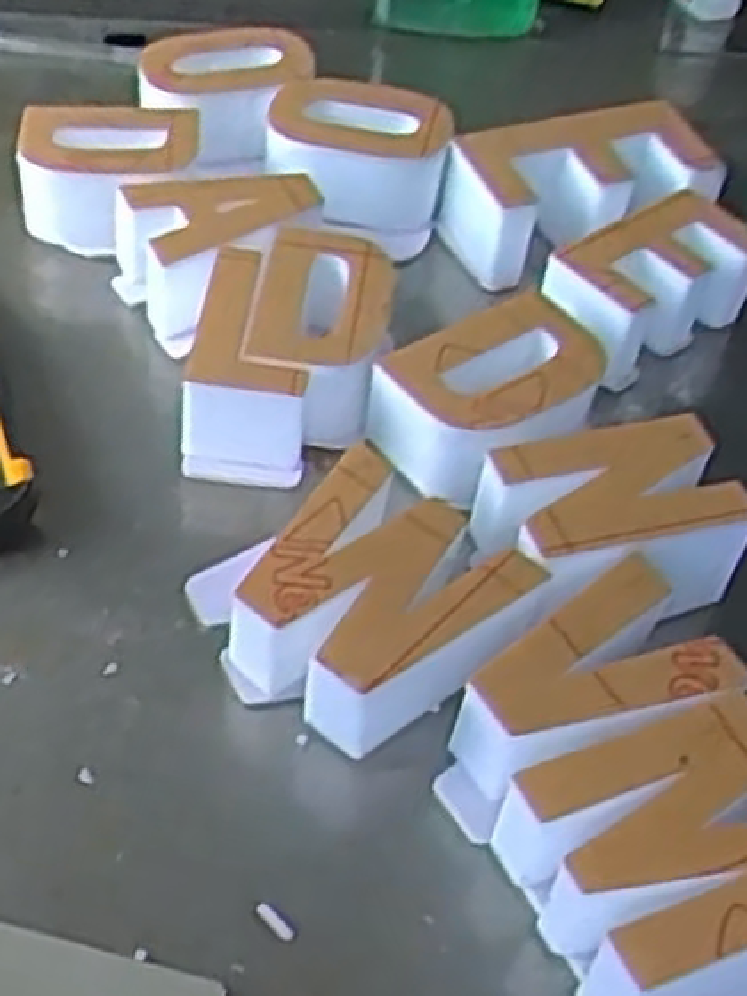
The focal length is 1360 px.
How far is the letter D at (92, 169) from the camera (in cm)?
62.8
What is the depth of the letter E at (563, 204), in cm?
64.7
